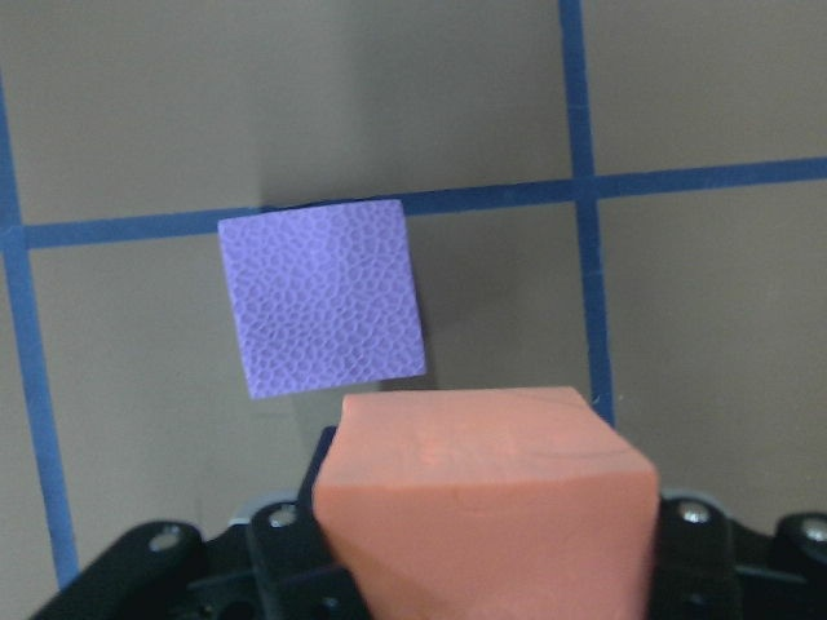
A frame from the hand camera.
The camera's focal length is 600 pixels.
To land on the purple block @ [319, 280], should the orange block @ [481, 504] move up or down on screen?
up
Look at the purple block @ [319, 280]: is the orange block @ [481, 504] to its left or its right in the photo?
right
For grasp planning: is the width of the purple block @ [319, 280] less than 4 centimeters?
no
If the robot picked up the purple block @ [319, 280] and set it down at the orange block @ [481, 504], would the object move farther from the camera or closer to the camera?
closer
